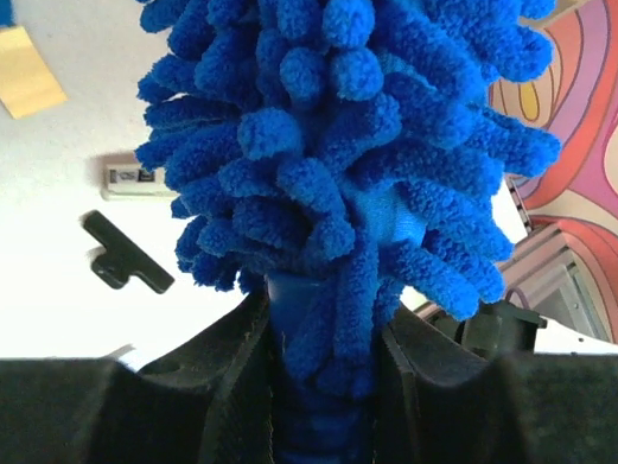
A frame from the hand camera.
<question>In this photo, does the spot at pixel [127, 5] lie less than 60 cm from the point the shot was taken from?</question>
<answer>yes</answer>
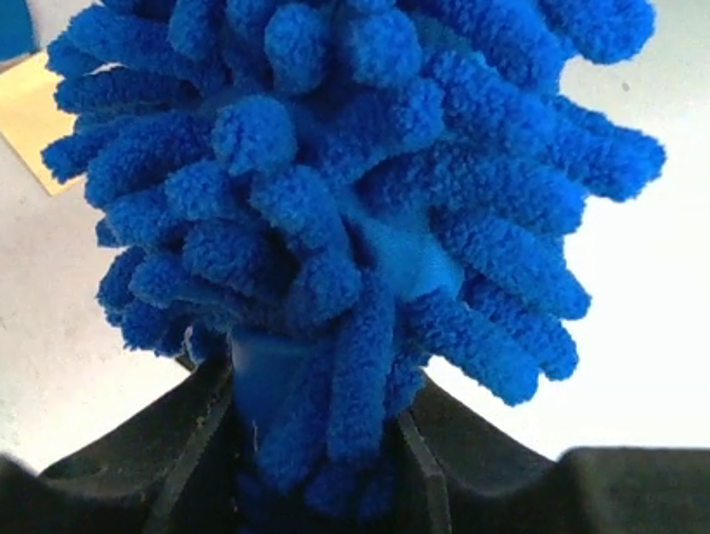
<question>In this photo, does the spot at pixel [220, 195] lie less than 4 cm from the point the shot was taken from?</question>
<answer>no</answer>
